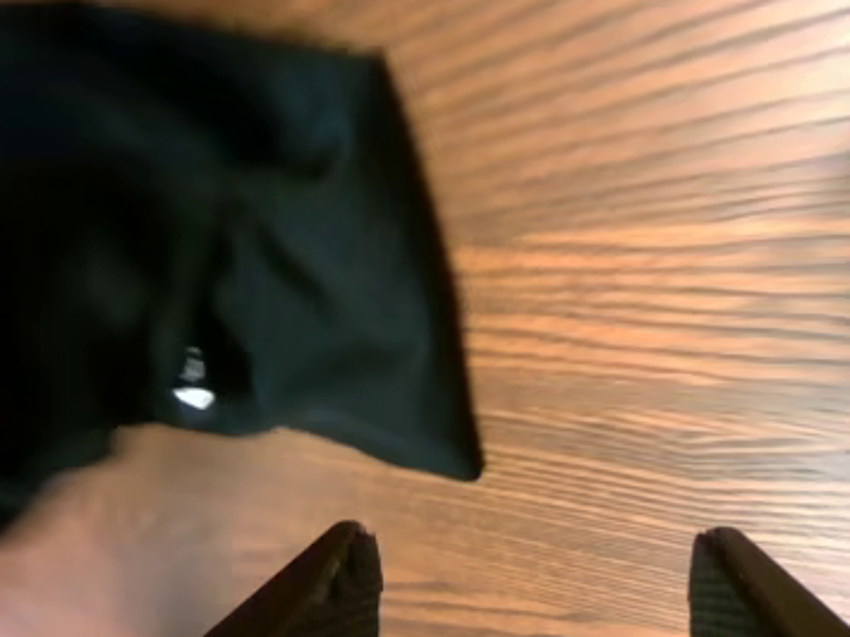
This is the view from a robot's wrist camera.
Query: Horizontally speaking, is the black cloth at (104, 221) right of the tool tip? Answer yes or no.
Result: no
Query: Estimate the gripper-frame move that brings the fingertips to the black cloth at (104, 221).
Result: 0.181 metres to the left / 0.040 metres down / 0.233 metres forward
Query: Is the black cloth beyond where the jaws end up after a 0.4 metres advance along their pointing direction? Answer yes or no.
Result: no
